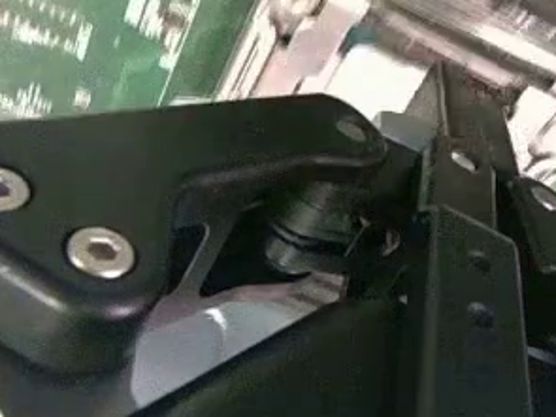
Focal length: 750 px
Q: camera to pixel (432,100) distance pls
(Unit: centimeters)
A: Roughly 14.6 cm from the viewpoint.
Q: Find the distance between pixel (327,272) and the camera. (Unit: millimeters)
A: Roughly 116 mm.
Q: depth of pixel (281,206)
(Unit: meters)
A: Its depth is about 0.111 m.
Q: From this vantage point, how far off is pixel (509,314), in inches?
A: Pixel (509,314) sits about 3.3 in away.
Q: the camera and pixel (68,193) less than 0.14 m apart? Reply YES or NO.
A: YES
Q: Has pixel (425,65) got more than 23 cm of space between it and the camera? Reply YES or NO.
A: NO
